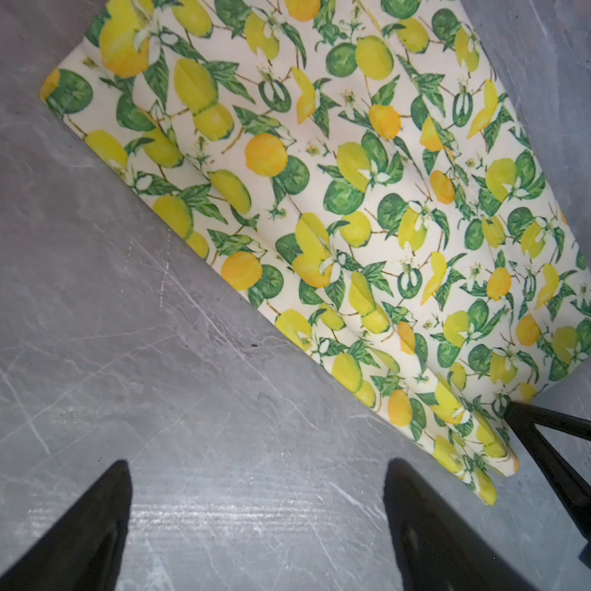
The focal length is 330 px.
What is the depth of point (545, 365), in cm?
26.8
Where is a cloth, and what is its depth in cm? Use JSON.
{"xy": [313, 132], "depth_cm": 19.3}
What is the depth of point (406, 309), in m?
0.22
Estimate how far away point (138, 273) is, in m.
0.18
